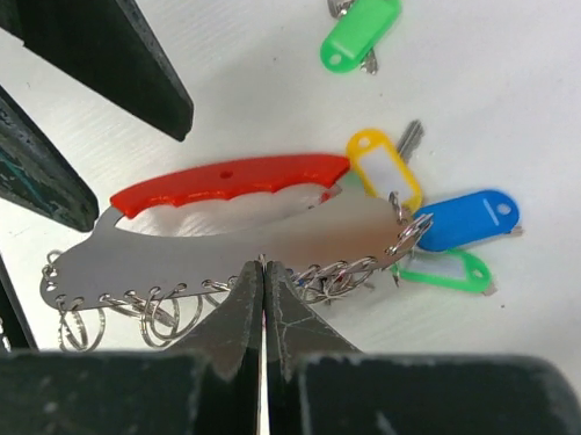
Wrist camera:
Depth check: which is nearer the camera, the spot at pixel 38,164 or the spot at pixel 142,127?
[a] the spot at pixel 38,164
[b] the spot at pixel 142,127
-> [a] the spot at pixel 38,164
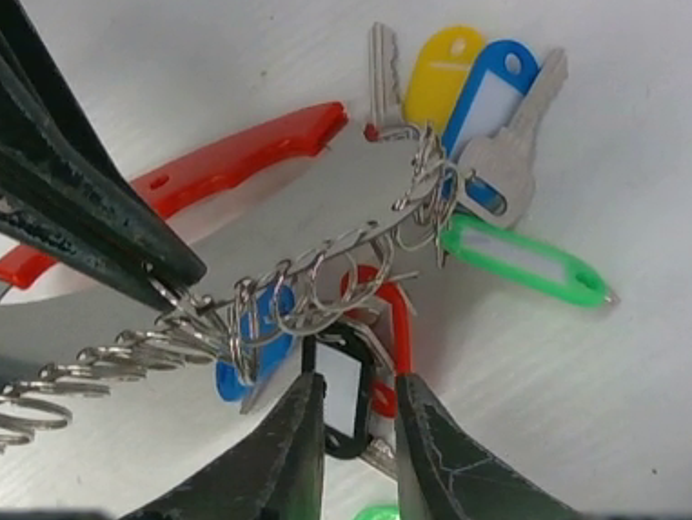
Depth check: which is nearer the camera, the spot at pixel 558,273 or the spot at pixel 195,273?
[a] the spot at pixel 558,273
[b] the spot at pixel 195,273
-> [b] the spot at pixel 195,273
